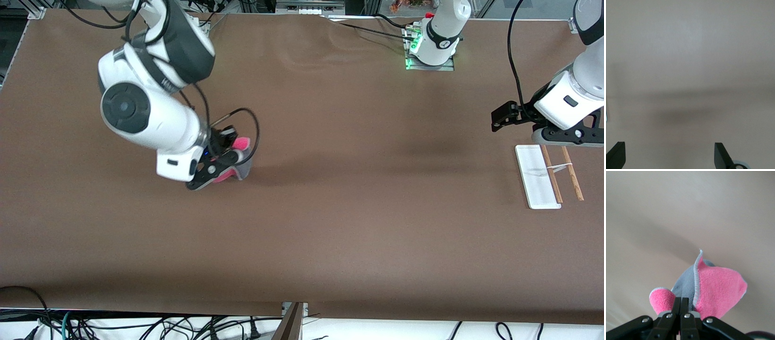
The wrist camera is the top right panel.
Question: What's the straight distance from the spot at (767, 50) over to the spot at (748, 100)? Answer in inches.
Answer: 7.1 inches or so.

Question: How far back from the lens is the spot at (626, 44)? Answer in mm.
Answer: Looks like 510 millimetres.

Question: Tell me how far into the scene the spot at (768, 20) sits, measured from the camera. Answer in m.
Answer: The camera is 0.513 metres from the spot at (768, 20).

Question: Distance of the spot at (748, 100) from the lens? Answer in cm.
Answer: Looks like 56.3 centimetres.

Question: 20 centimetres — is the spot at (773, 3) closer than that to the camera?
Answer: nope

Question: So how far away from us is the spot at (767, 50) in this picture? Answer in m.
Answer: It's 0.532 metres away.

